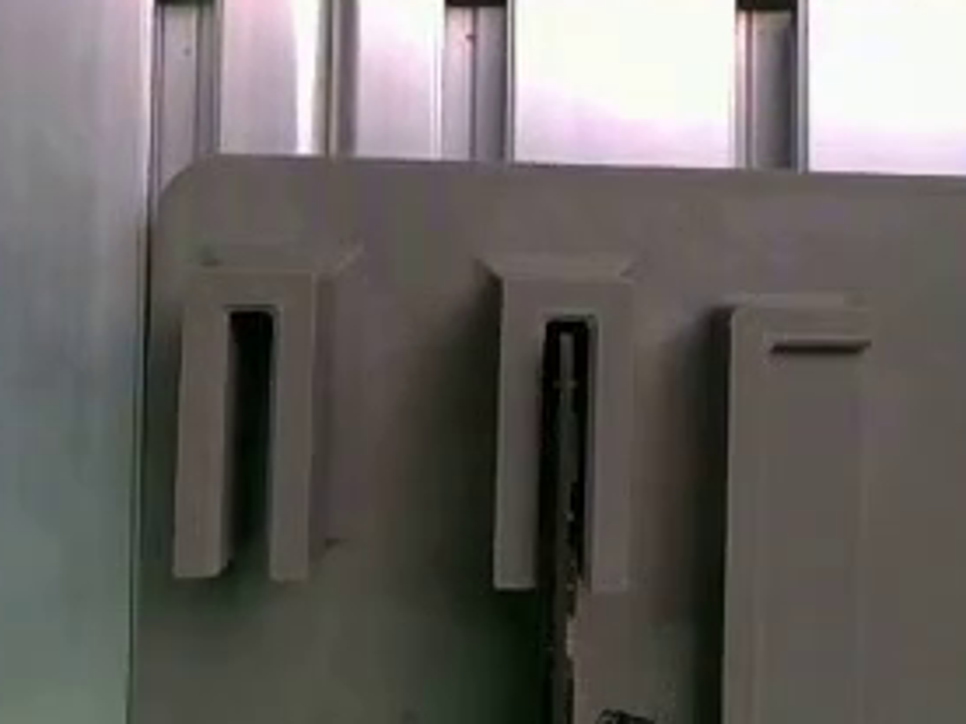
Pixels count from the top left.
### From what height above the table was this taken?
187 mm.

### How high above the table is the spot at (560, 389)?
23 mm.

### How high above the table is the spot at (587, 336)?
21 mm.

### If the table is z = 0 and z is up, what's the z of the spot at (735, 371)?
17 mm.

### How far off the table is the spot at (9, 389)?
0 mm.

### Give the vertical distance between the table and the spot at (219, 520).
29 mm.

